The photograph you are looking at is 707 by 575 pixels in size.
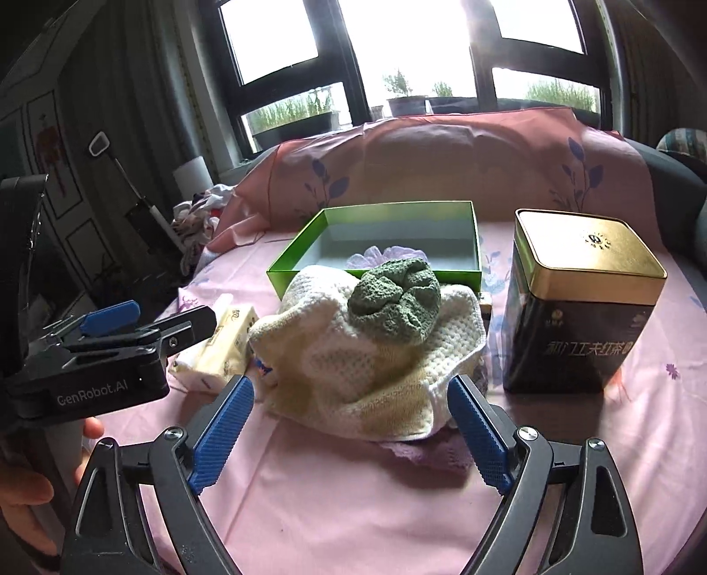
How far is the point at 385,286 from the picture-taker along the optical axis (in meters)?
0.235

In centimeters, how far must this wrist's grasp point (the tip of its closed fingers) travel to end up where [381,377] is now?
10.7

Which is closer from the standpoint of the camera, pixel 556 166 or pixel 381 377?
pixel 381 377

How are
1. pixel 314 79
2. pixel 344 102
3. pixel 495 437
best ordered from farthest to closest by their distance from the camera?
pixel 344 102 → pixel 314 79 → pixel 495 437

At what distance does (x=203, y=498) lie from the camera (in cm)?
18.9

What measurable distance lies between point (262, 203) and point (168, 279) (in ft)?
4.770

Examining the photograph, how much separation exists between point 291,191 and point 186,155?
914mm

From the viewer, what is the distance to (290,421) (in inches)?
9.96

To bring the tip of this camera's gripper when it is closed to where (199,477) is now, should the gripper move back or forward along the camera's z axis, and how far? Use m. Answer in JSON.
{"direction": "back", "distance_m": 0.069}

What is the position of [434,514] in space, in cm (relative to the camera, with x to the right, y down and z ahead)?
(6.3, 16.2, 15.5)

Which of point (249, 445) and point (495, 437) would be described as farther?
point (249, 445)

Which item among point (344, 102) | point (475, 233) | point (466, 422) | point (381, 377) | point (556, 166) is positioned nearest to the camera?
point (466, 422)

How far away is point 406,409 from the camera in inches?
8.24

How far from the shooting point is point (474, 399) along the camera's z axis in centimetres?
9.2

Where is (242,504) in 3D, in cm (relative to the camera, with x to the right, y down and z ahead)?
(-9.9, 18.4, 18.4)

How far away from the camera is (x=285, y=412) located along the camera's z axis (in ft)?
0.853

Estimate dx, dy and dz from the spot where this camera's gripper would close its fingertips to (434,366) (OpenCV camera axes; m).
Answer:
(0.068, 0.017, 0.088)

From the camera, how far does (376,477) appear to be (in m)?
0.192

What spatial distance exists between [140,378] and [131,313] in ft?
0.490

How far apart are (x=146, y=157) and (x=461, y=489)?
185.2 centimetres

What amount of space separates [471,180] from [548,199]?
0.568 ft

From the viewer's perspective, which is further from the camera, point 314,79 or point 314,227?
point 314,79

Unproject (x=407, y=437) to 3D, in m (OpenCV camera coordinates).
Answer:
(0.045, 0.108, 0.197)

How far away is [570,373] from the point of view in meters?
0.177

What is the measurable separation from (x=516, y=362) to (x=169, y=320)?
250 millimetres

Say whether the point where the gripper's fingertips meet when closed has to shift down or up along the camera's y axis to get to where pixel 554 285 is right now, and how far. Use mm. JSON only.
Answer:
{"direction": "up", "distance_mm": 47}

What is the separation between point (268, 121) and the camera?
45.89 inches
